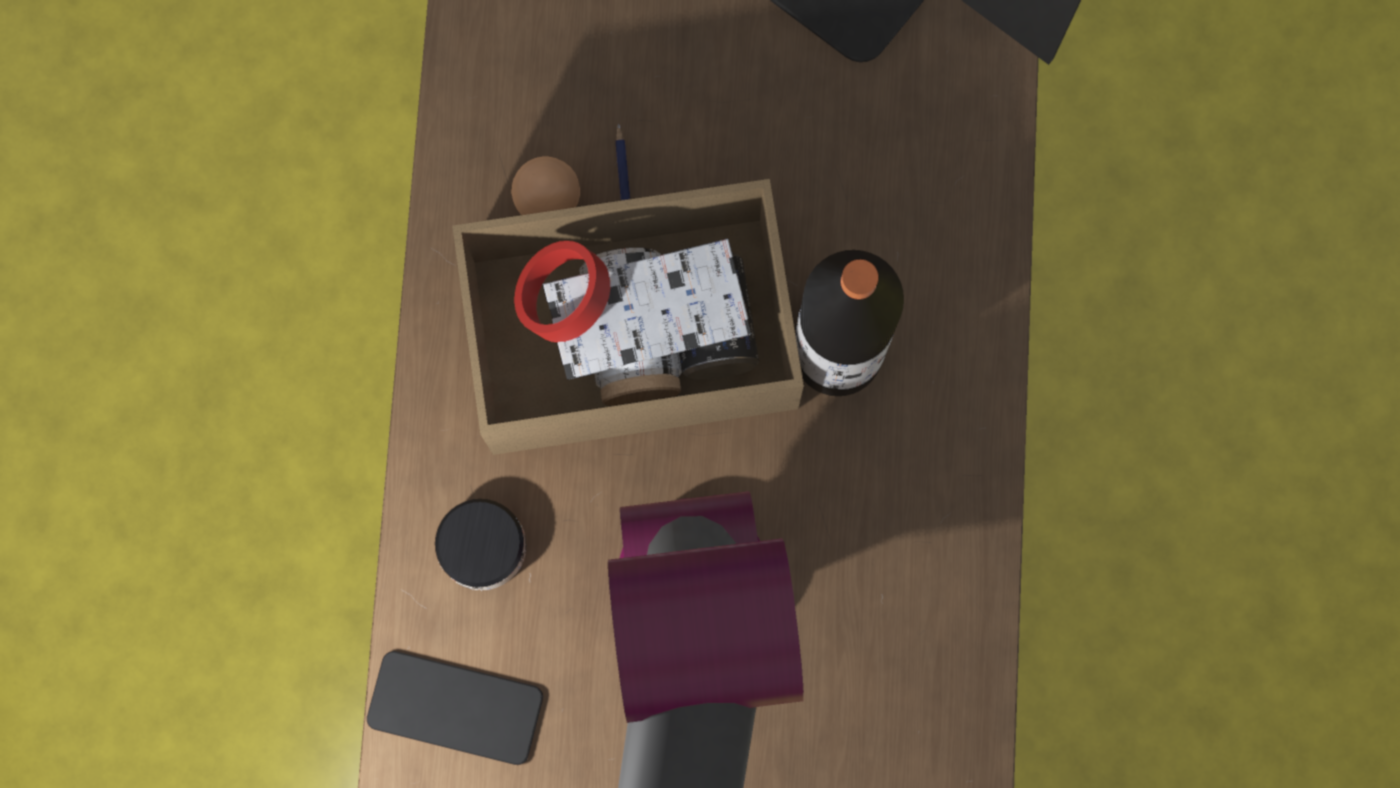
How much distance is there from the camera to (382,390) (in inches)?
118.11

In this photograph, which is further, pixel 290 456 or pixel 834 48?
pixel 290 456

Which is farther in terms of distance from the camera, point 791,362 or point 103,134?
point 103,134

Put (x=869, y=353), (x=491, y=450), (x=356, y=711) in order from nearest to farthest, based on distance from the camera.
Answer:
(x=869, y=353), (x=491, y=450), (x=356, y=711)

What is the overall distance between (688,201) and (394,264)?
3.623 feet

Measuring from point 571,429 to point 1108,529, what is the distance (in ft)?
3.881

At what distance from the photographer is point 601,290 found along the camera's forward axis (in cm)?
196.8

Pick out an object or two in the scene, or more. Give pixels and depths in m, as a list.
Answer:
- pen [622, 166]: 2.124 m
- phone [455, 708]: 2.028 m

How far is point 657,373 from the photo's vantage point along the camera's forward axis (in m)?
2.017

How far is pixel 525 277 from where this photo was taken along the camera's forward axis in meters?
2.009

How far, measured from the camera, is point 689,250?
1.998 metres

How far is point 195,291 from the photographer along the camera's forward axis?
119.17 inches

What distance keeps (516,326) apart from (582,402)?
100 mm

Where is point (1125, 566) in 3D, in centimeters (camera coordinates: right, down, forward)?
(58.7, 23.8, 295.1)

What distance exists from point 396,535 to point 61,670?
3.504 ft

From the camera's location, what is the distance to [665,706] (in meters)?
1.384

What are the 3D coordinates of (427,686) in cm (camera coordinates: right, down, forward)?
(-25.9, 27.8, 203.2)

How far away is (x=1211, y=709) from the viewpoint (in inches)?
114.77
